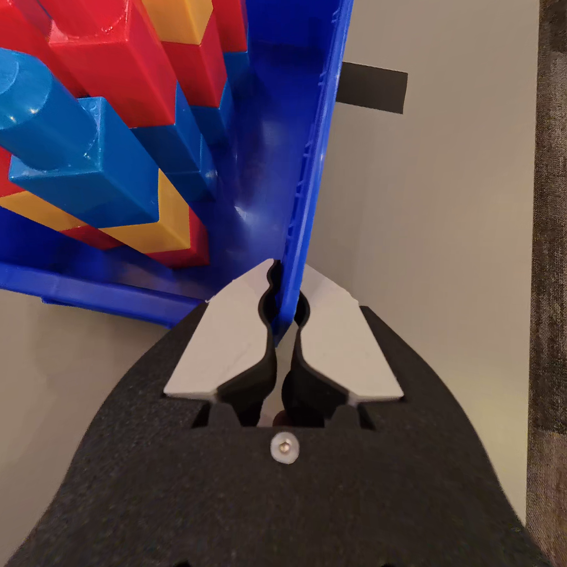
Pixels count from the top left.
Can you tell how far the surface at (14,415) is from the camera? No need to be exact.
17 cm
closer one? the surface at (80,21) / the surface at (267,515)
the surface at (267,515)
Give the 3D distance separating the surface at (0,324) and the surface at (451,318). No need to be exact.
35 cm
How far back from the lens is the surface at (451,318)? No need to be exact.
18 cm
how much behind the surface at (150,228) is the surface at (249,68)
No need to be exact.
7 cm
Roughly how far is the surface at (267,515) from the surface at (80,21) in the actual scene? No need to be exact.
16 cm
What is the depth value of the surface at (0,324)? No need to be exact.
19 cm
